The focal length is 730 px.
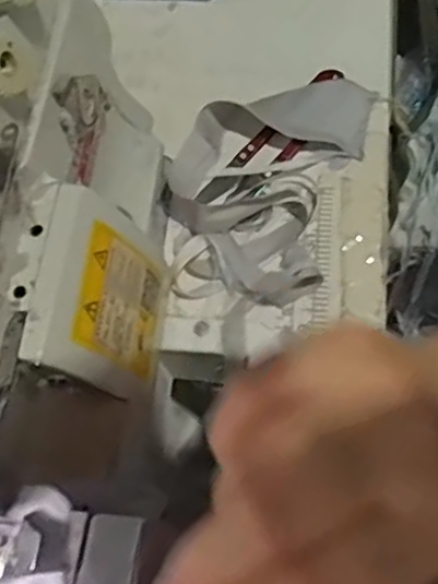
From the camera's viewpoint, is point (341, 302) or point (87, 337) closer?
point (87, 337)

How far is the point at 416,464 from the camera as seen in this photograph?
0.197 m

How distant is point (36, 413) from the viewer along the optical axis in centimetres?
26.9

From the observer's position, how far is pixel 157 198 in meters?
0.389

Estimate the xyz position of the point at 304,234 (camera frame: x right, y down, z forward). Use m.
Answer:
(0.046, -0.031, 0.386)

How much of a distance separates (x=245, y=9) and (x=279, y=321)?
0.214 meters

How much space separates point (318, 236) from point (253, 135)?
0.225ft

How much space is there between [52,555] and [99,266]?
0.105m

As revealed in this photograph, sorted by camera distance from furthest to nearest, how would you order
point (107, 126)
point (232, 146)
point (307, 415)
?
point (232, 146) > point (107, 126) > point (307, 415)

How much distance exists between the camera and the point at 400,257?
86.4 cm

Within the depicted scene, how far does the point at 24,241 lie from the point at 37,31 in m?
0.083

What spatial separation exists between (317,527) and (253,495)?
0.061ft

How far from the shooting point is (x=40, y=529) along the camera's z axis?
239 millimetres

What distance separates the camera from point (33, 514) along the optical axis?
0.789 ft

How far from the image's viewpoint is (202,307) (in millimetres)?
377

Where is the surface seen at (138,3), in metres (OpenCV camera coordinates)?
(-0.052, -0.185, 0.452)

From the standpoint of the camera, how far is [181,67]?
17.15 inches

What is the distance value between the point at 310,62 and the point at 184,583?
302mm

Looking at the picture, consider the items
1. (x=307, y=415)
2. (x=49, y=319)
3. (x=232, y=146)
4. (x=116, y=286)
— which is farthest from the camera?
(x=232, y=146)

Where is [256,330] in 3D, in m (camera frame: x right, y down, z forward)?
(0.019, 0.019, 0.368)

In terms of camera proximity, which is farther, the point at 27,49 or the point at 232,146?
the point at 232,146

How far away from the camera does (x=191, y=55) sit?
440mm

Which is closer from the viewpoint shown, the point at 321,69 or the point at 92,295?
the point at 92,295
